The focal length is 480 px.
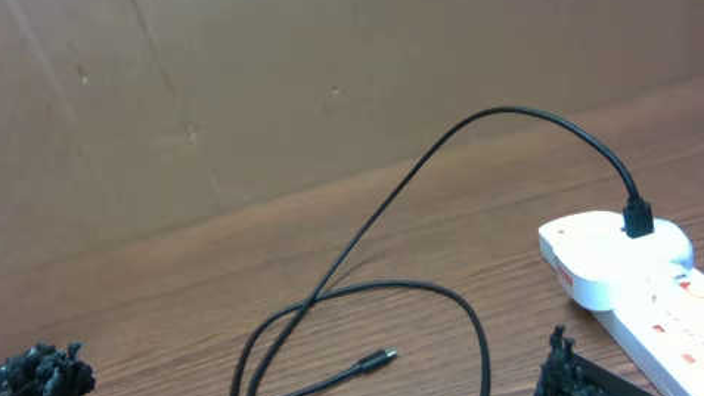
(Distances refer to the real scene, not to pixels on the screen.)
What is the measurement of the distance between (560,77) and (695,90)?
14.4 centimetres

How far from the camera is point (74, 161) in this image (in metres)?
0.61

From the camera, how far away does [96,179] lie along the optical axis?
62.2 centimetres

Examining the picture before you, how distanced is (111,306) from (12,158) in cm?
27.1

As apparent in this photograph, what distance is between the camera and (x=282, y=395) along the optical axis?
0.34 meters

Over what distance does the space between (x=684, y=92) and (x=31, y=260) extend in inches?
34.94

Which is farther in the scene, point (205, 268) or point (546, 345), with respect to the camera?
point (205, 268)

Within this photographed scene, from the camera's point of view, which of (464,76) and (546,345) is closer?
(546,345)

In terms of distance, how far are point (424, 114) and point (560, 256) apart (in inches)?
12.88

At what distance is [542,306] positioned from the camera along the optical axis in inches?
13.81

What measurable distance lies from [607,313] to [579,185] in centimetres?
19.6

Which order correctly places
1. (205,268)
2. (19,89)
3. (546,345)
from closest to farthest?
1. (546,345)
2. (205,268)
3. (19,89)

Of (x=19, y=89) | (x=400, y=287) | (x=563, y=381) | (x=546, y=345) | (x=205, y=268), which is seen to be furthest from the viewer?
(x=19, y=89)

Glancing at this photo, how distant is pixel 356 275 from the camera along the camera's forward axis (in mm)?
440

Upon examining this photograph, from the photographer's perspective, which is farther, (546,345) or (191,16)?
(191,16)

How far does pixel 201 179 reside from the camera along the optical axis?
0.63 m

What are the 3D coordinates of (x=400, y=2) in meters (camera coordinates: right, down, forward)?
(0.056, -0.227, 0.561)

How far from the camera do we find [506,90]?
61.8 cm

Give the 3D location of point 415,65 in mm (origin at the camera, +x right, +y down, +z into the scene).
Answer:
(76, -162, 595)

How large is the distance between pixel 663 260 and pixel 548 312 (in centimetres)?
8.2

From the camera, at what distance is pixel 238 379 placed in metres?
0.36

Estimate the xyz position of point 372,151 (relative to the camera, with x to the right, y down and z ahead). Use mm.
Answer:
(26, -61, 637)

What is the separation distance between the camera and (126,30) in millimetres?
548
